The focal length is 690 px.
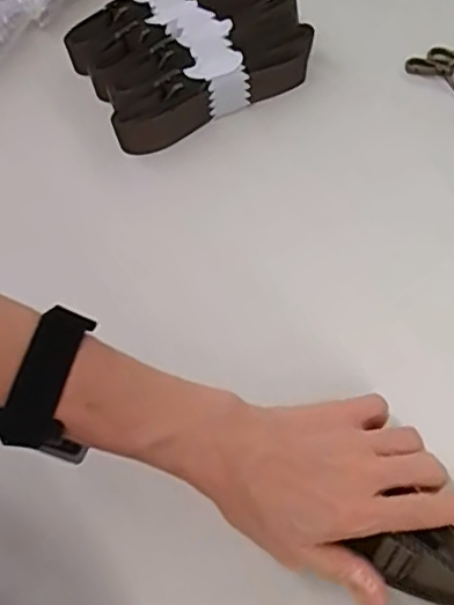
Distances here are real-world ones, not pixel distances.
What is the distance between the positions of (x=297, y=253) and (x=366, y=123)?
13.3cm

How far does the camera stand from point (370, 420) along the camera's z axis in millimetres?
392

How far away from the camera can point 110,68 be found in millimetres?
623

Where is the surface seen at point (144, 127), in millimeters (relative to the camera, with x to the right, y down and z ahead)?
(-70, -149, 585)

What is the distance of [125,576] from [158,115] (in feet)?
1.171

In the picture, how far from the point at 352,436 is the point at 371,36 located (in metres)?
0.435

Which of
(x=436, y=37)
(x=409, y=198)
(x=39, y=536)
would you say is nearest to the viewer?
(x=39, y=536)

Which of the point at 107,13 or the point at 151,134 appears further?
the point at 107,13

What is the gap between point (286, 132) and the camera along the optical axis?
61.2cm

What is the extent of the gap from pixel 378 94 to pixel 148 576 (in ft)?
1.451

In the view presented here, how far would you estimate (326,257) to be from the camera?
0.603 metres

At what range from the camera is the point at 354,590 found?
0.360 metres

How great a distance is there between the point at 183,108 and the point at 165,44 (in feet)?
0.250

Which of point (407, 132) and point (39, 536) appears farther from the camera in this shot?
point (407, 132)

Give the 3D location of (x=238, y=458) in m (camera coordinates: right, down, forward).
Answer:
(0.006, 0.077, 0.352)

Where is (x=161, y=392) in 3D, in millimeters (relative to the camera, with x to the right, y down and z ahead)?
(-32, 44, 351)

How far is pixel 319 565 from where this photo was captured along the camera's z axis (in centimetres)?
36.2

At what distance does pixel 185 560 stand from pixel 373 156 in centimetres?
36.4

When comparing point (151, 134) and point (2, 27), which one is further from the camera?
point (2, 27)

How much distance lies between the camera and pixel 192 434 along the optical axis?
13.64 inches

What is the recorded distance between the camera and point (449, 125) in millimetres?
593

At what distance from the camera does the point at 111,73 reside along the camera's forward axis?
2.036 feet

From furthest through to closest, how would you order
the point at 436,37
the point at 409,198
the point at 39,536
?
the point at 436,37
the point at 409,198
the point at 39,536
